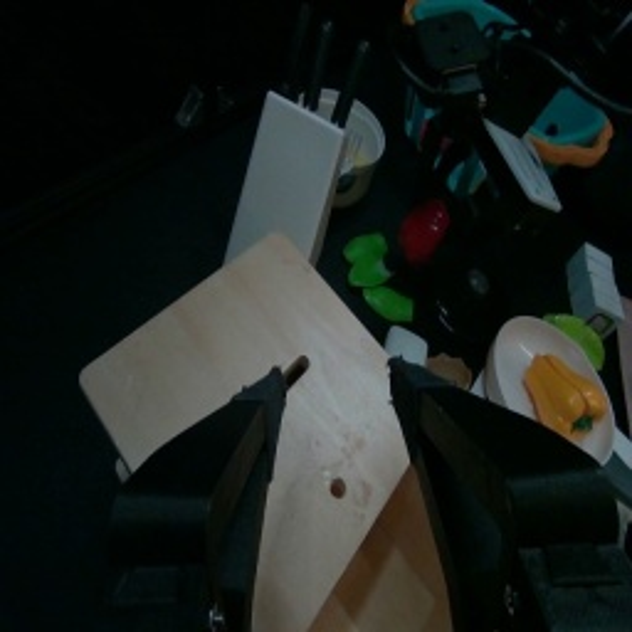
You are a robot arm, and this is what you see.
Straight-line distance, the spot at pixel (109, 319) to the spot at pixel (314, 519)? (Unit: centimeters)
25.3 centimeters
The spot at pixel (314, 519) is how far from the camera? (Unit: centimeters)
18.6 centimeters
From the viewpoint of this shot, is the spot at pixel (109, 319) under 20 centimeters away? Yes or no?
no
